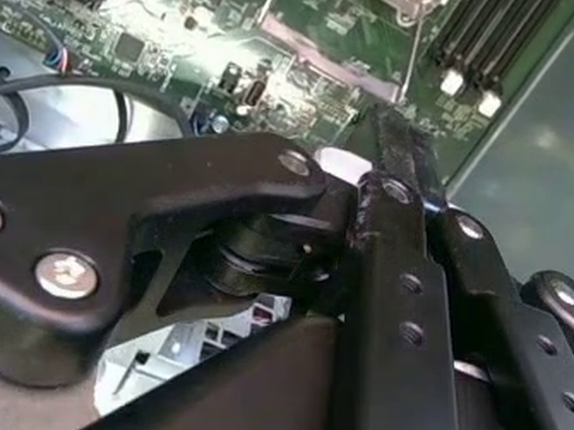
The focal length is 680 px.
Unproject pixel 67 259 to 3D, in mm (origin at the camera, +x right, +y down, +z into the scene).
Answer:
(-23, 5, 73)

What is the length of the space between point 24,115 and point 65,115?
0.088 ft

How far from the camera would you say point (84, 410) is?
0.07 m

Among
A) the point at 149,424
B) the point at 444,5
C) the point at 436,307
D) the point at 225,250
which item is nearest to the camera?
the point at 149,424

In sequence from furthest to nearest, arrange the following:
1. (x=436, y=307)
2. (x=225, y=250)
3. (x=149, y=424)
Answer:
(x=225, y=250) > (x=436, y=307) > (x=149, y=424)

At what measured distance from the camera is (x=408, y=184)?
132 mm

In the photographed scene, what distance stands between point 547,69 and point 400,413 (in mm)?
266

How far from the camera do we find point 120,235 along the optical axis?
0.263 ft

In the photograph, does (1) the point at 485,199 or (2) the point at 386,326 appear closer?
(2) the point at 386,326

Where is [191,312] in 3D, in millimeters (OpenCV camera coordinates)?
(-15, 15, 107)

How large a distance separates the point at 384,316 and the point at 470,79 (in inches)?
9.33

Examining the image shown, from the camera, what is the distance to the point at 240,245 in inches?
4.34

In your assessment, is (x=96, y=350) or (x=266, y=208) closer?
(x=96, y=350)

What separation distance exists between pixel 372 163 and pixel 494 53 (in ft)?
0.61

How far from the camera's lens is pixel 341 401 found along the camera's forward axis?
0.07m

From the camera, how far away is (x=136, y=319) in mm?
100

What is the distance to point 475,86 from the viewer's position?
0.29 m

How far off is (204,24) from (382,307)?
245 millimetres

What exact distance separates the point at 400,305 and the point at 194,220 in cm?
3.1

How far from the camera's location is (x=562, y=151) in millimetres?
256

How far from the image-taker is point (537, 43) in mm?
299

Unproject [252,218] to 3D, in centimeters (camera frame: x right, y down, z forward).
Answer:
(-0.5, 0.0, 10.8)

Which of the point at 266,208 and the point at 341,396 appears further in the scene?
the point at 266,208
